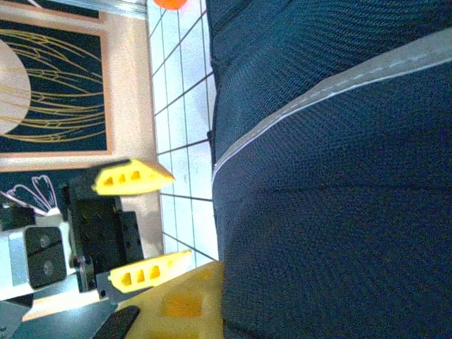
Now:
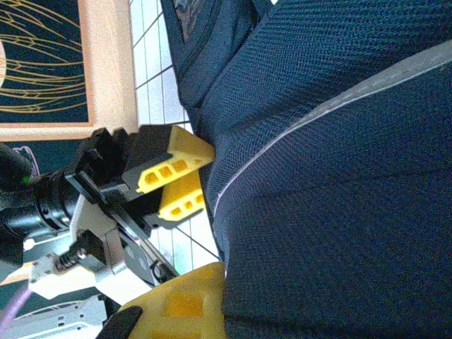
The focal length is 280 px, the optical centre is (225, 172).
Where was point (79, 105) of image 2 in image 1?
[98, 134]
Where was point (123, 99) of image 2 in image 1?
[141, 128]
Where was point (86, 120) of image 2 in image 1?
[105, 148]
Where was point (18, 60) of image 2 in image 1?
[42, 92]
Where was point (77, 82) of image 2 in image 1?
[97, 112]
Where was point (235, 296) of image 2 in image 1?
on the gripper
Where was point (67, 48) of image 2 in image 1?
[89, 80]
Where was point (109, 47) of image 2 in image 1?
[129, 78]
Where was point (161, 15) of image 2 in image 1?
[182, 41]
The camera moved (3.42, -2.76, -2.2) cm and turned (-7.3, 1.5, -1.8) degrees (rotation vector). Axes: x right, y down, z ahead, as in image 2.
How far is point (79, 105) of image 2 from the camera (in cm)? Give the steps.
In image 1: (98, 134)
Lens distortion: small
With the camera's turn undone = (98, 134) rotated by (7.3, -1.5, 1.8) degrees = (87, 92)
Disparity in y = 92 − 105 = -13 px
Pixels from centre = 92 − 172 = -80 px
Depth = (focal length × move down − pixels from centre × move ahead) ÷ disparity = (280 × (-2.76) − (-80) × (-2.2)) ÷ (-13) = (-772.8 − 176) ÷ (-13) = -948.8 ÷ (-13) = 73.0 cm
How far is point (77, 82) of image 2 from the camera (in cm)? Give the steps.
In image 1: (97, 112)
Lens distortion: small
With the camera's turn undone = (97, 112) rotated by (7.3, -1.5, 1.8) degrees = (86, 68)
Disparity in y = 68 − 82 = -14 px
Pixels from centre = 68 − 172 = -104 px
Depth = (focal length × move down − pixels from centre × move ahead) ÷ disparity = (280 × (-2.76) − (-104) × (-2.2)) ÷ (-14) = (-772.8 − 228.8) ÷ (-14) = -1001.6 ÷ (-14) = 71.5 cm
